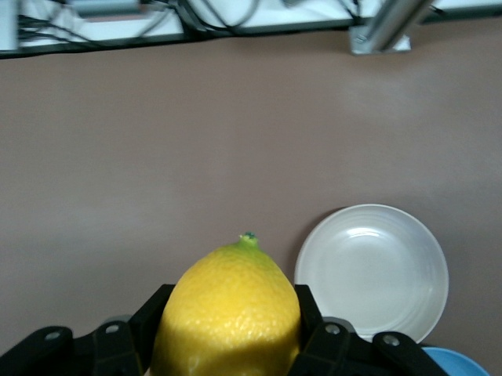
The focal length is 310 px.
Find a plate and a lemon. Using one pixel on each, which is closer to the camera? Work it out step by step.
Plate: at (372, 264), depth ≈ 41.0 cm
Lemon: at (230, 319), depth ≈ 11.4 cm
Comparison: 11.4 < 41.0
Closer to the camera: lemon
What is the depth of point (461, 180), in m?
0.425
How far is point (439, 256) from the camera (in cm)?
39.8
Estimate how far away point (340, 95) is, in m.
0.432
